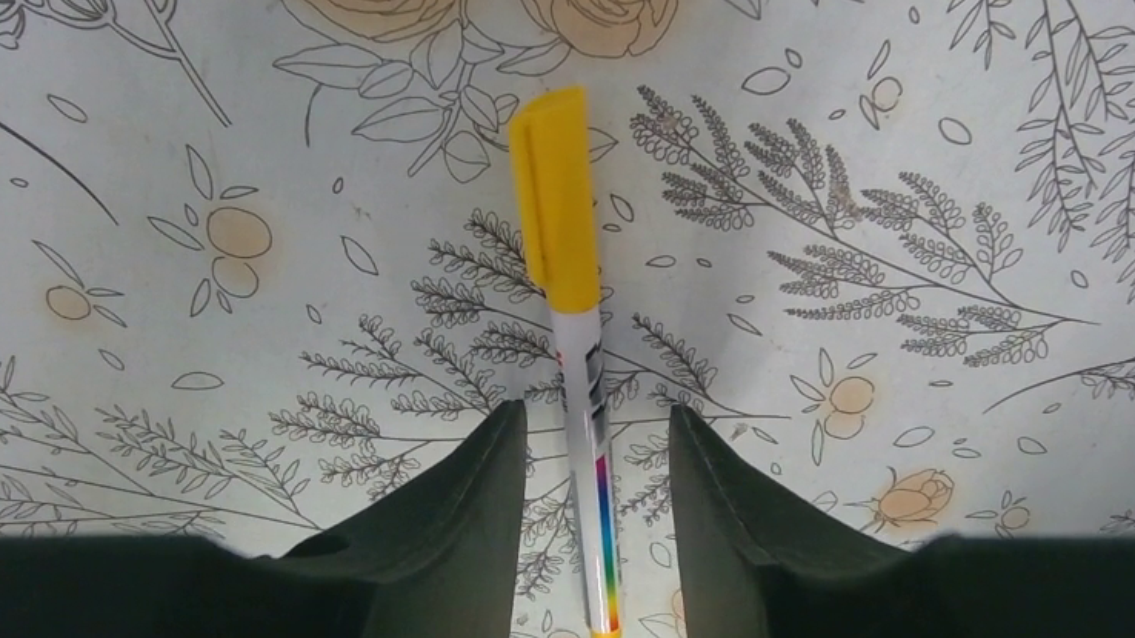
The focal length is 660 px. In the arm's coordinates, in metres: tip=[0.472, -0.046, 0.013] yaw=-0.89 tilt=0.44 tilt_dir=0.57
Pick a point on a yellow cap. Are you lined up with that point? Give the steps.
Yellow cap: pixel (551, 129)
Where the gripper would land: (600, 411)
Gap right in the picture ≈ -0.009 m
Gap up in the picture ≈ 0.062 m
Picture right, in the arm's axes = (cos(yaw), sin(yaw)) = (cos(-0.89), sin(-0.89)) = (0.629, -0.777)
Picture up, in the arm's axes = (-sin(yaw), cos(yaw)) = (0.777, 0.629)
Move = gap right × picture right + gap up × picture up = -0.009 × (0.629, -0.777) + 0.062 × (0.777, 0.629) = (0.043, 0.046) m
Goal = tip + move = (0.472, -0.046) + (0.043, 0.046) = (0.515, 0.000) m
Length of the move = √(0.043² + 0.046²) = 0.063 m
Lined up (within 0.02 m)? 0.063 ≥ 0.02, so no
